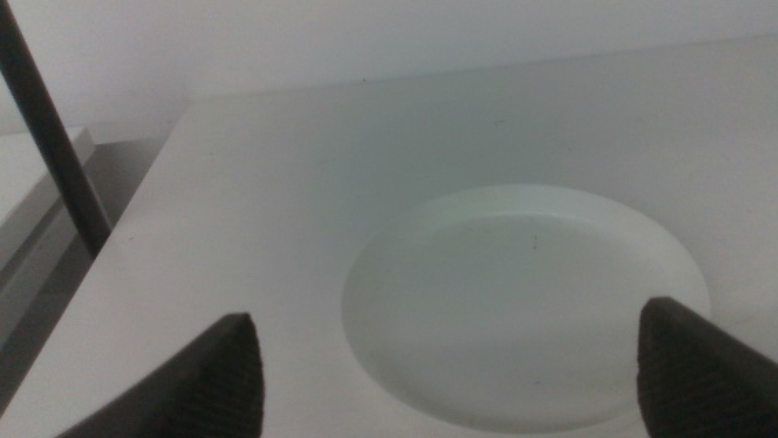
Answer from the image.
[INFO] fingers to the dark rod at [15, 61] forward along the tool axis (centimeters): 26
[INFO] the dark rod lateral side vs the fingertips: left
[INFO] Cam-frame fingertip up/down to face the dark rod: up
